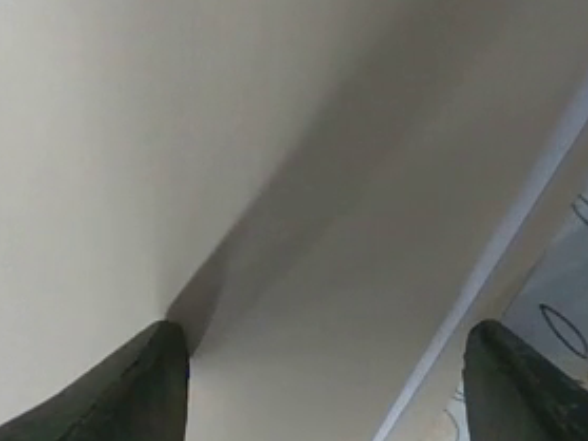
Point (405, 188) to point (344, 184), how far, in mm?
Approx. 11 mm.

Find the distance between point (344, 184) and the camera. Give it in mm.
Approx. 155 mm.

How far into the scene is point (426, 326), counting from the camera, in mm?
Approx. 158 mm.

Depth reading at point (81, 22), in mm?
Approx. 152 mm.

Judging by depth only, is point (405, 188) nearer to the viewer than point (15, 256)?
Yes.

